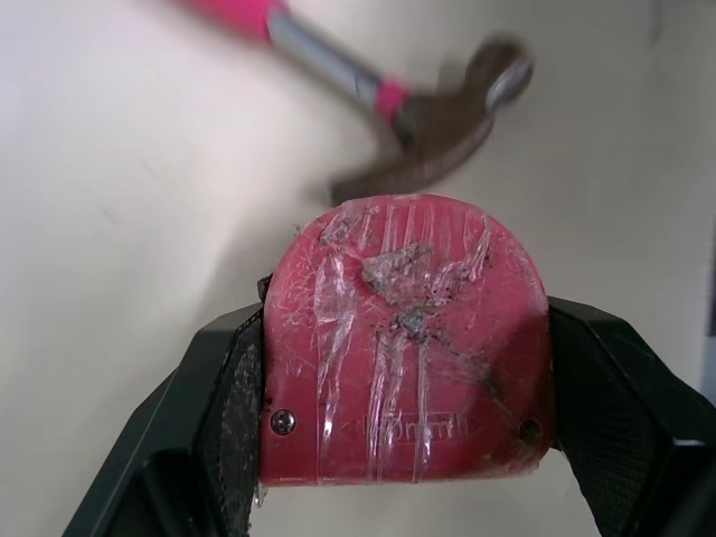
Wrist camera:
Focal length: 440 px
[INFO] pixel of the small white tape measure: small white tape measure not found
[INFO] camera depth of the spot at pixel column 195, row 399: 0.06 m
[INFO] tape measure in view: YES
